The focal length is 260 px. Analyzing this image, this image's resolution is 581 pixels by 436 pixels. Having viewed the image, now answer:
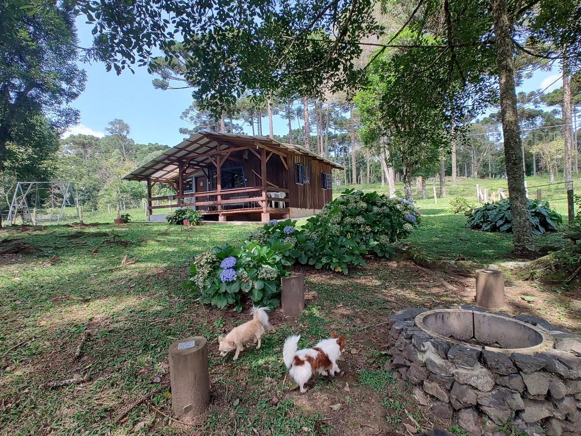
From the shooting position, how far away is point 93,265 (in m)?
4.51

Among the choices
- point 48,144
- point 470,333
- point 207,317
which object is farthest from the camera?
point 48,144

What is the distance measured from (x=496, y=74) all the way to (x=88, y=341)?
8363 millimetres

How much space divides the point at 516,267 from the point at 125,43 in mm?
6081

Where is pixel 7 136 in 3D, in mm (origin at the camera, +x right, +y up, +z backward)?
(-10185, 2919, -9336)

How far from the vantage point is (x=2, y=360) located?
2.11 metres

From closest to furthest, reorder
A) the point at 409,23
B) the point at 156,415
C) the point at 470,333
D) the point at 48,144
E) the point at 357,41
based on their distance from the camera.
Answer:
the point at 156,415 → the point at 470,333 → the point at 357,41 → the point at 409,23 → the point at 48,144

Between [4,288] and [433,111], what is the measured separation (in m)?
8.53

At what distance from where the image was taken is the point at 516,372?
1.59 meters

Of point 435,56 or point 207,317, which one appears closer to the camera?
point 207,317

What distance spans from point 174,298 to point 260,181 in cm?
1094

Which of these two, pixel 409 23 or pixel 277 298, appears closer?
pixel 277 298

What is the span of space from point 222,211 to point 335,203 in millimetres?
8520

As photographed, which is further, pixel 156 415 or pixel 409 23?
pixel 409 23

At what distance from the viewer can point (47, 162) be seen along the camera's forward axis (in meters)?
12.5

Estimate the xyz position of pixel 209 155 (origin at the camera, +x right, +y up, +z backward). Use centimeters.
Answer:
(-394, 302, -1261)

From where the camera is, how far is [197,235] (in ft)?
25.7

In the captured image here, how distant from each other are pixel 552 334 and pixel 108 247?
23.3 ft

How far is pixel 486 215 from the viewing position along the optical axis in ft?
27.3

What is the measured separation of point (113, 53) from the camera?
119 inches

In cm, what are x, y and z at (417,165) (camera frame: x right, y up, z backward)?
(691, 286, -1410)

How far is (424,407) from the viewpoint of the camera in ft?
5.79

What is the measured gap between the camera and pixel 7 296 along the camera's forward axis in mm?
3217
